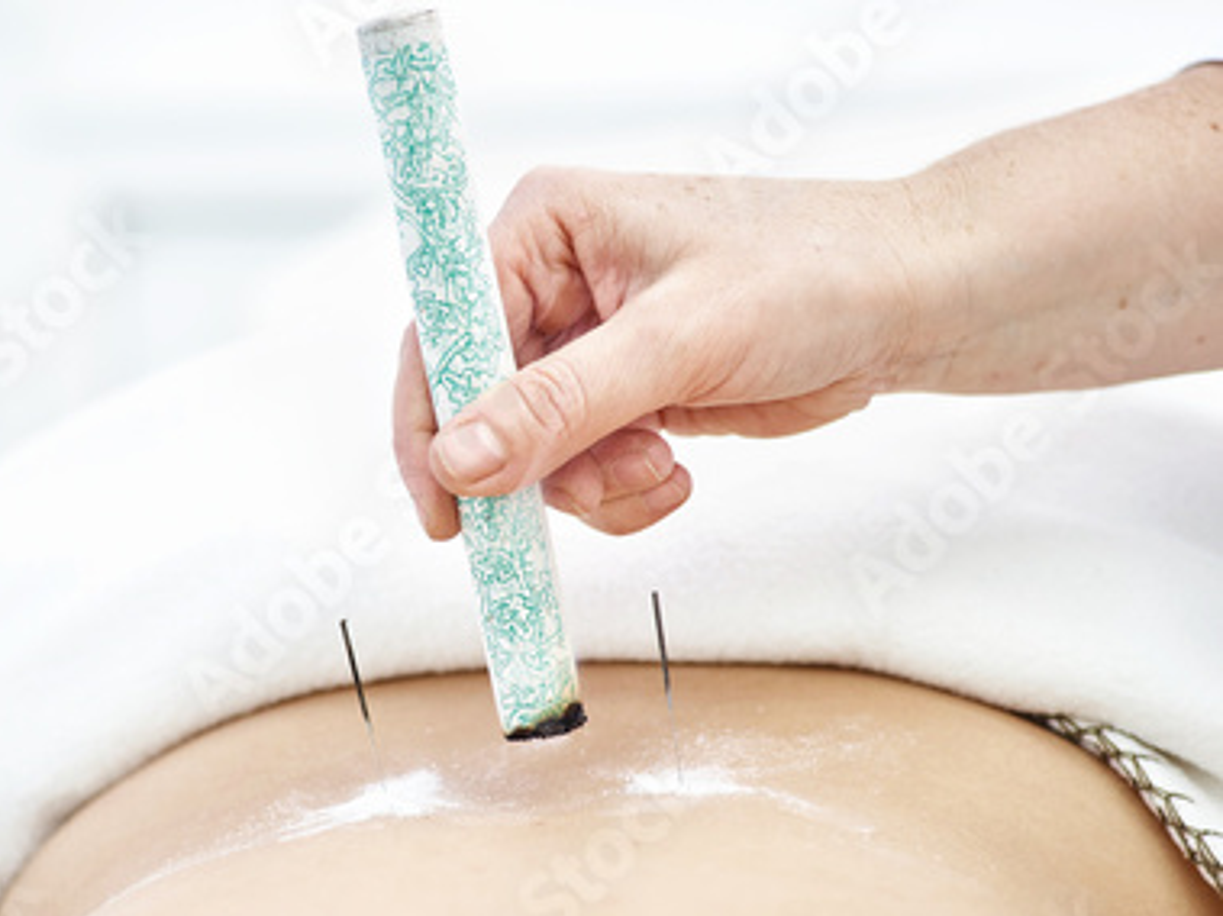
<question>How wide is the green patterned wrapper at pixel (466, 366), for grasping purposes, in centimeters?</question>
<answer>About 1.9 cm</answer>
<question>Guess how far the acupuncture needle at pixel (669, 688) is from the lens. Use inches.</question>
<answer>About 27.2 in</answer>
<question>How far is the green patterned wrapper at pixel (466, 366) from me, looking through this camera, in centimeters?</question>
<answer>About 62.6 cm</answer>
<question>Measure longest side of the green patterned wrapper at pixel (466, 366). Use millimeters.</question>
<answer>About 166 mm</answer>
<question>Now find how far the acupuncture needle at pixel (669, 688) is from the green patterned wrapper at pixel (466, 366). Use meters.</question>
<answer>About 0.113 m</answer>
